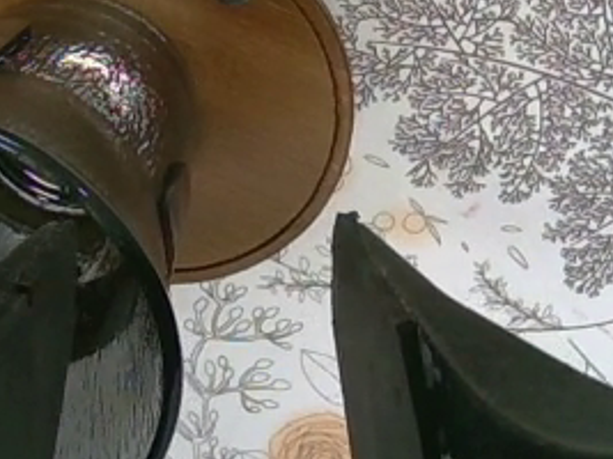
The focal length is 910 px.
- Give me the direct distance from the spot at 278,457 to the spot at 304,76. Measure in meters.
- ~0.146 m
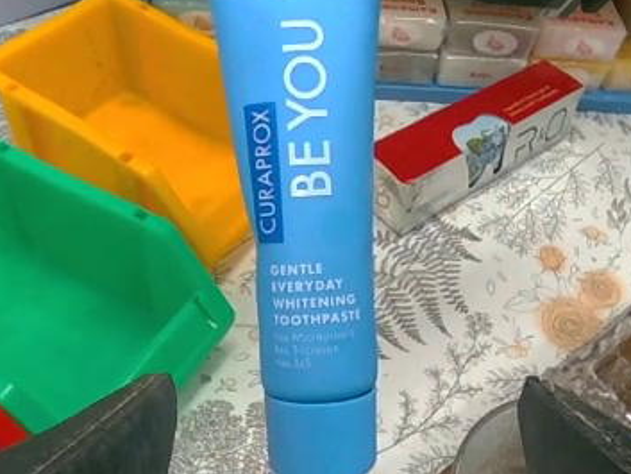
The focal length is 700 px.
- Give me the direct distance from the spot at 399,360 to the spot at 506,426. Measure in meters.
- ~0.165 m
